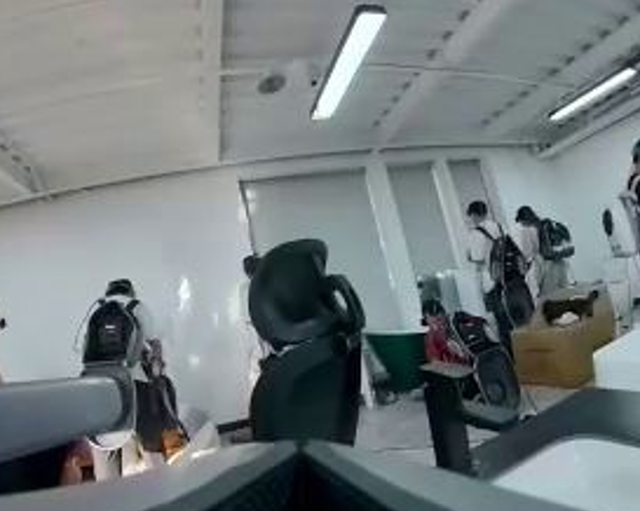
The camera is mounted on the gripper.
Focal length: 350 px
> Could you check if the spot at (134,162) is closer to the camera than 6.4 meters?
yes
> From the spot at (359,174), how far is the spot at (606,43) in metres?
2.92 meters
> From the camera, how far is the spot at (606,43) in metres?
2.56 meters
> If I'm looking through this camera, how far away is the spot at (359,174) in metres?
4.14 meters
> Does the spot at (85,244) lie beyond 5.8 meters of the camera?
no
> Check which of the spot at (458,446) and the spot at (402,378) is farther from the camera.
the spot at (402,378)
